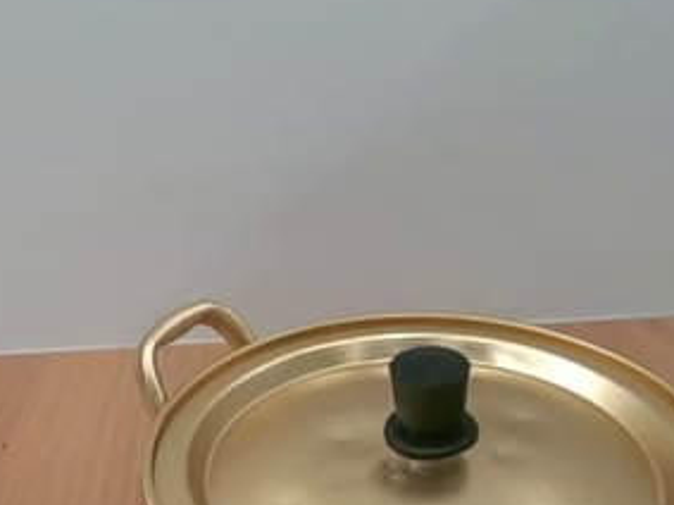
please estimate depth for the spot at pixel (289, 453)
27.4 centimeters.
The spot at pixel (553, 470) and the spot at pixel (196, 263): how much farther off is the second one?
22.3 centimeters.
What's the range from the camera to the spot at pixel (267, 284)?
49.5 centimeters.
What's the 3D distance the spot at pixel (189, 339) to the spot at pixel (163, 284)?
3.4 centimeters.
